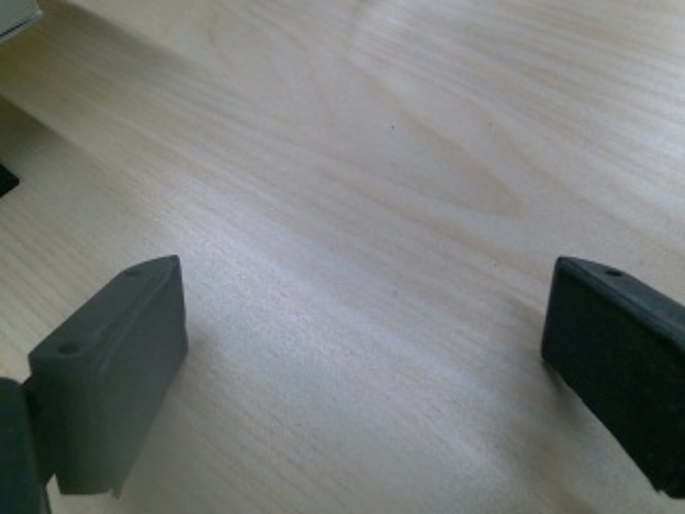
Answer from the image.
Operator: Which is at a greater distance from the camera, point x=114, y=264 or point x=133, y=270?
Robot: point x=114, y=264
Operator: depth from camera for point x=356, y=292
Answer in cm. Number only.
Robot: 11.0
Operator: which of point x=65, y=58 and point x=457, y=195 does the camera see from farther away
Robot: point x=65, y=58
